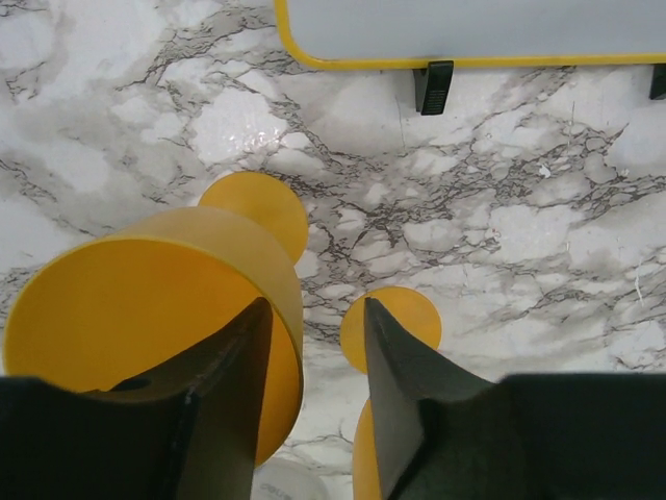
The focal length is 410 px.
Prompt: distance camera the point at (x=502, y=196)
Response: Approximately 10.7 in.

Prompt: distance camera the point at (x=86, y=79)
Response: Approximately 9.4 in.

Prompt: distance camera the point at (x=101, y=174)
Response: Approximately 10.1 in.

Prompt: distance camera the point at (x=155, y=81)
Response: Approximately 9.5 in.

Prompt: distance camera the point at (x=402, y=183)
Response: Approximately 10.5 in.

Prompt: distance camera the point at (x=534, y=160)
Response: Approximately 10.4 in.

